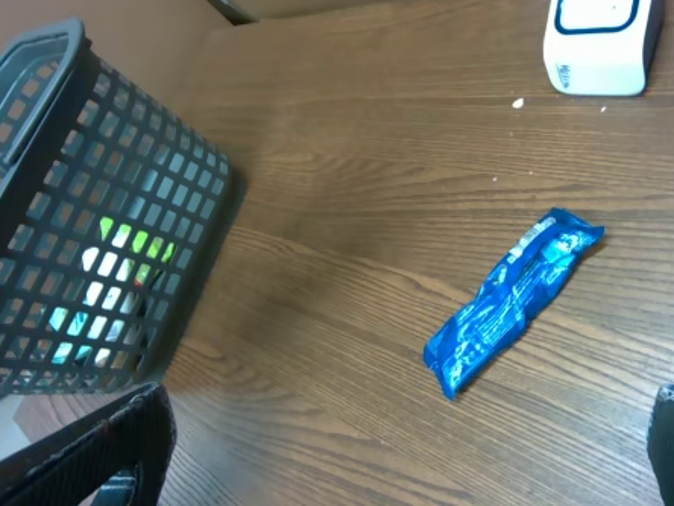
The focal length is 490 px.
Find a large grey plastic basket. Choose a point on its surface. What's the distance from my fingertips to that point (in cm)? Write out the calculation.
Where the fingertips would meet: pixel (407, 411), depth ≈ 9.5 cm
Large grey plastic basket: pixel (81, 199), depth ≈ 53.9 cm
Ahead = object depth − fingertip depth = 53.9 − 9.5 = 44.4 cm
Right of the fingertips ≈ -36.1 cm
Down from the fingertips ≈ -6.8 cm
Distance = √(ahead² + right² + down²) = √(44.4² + (-36.1)² + (-6.8)²) = 57.6 cm
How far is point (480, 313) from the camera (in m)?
0.426
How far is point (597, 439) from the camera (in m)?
0.369
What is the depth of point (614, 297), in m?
0.401
